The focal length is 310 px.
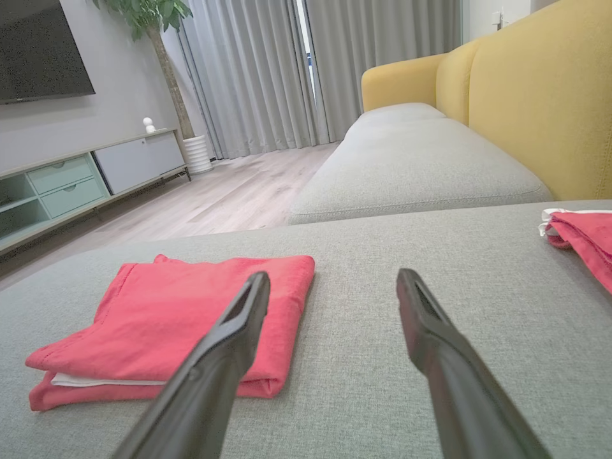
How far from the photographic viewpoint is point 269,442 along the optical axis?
181 mm

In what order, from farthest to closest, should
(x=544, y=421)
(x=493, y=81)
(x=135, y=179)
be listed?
(x=135, y=179) > (x=493, y=81) > (x=544, y=421)

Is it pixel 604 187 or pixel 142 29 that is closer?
pixel 604 187

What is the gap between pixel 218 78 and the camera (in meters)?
3.818

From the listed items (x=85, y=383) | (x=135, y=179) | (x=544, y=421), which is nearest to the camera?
(x=544, y=421)

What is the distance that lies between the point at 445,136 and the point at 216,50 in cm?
350.1

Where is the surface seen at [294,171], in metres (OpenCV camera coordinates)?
(-0.094, -0.480, 2.689)

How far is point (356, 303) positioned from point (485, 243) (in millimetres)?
165

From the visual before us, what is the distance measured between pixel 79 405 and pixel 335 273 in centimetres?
24.1

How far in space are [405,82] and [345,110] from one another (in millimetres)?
1142

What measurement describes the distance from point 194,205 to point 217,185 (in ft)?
1.677

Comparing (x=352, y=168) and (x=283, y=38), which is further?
(x=283, y=38)

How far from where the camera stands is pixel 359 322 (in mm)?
248

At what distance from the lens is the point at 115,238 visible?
1946 millimetres

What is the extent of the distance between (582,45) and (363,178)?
44.6 centimetres

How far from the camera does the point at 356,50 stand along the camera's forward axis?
3.347 meters

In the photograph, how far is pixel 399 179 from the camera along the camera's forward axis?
672mm

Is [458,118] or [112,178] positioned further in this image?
[112,178]

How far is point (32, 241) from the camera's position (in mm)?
2069

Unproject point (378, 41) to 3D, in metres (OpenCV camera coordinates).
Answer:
(0.738, -1.908, 3.261)

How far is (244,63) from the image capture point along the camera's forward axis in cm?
367.8

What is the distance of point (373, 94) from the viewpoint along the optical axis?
265.8 cm

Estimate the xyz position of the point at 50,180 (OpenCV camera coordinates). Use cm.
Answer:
(-151.5, -29.1, 195.8)
